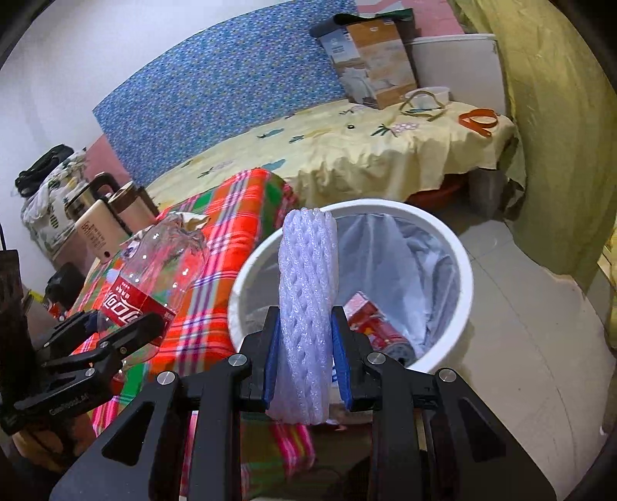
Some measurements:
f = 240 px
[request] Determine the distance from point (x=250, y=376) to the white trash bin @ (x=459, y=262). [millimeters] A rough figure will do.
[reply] 193
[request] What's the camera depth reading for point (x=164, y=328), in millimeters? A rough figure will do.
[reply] 141
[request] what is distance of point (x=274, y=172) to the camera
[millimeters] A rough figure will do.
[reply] 700
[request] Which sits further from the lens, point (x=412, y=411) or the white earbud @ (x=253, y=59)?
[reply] Not in this picture
